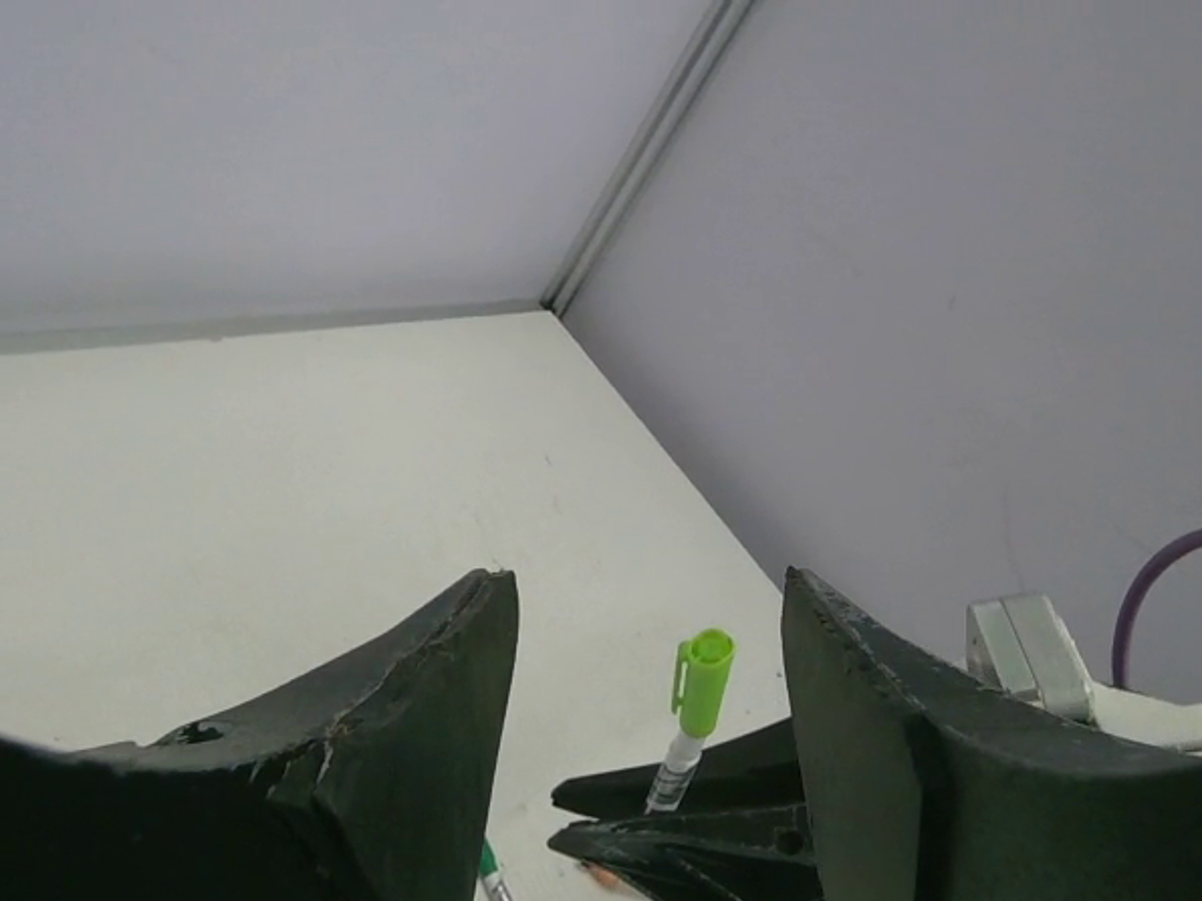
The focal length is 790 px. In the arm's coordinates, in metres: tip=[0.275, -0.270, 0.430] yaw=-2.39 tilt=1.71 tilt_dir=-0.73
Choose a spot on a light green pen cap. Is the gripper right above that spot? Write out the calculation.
Light green pen cap: at (704, 682)
Spot straight below the gripper: below the picture
Error right in the picture ≈ 0.048 m
Error up in the picture ≈ 0.028 m
Picture right, in the arm's axes = (cos(yaw), sin(yaw)) = (cos(-2.39), sin(-2.39)) = (-0.731, -0.683)
Picture up, in the arm's axes = (-sin(yaw), cos(yaw)) = (0.683, -0.731)
Move = error right × picture right + error up × picture up = 0.048 × (-0.731, -0.683) + 0.028 × (0.683, -0.731) = (-0.016, -0.053) m
Target = tip + move = (0.275, -0.270) + (-0.016, -0.053) = (0.259, -0.323) m
Length of the move = √((-0.016)² + (-0.053)²) = 0.055 m
Lined up (within 0.02 m)? 0.055 ≥ 0.02, so no
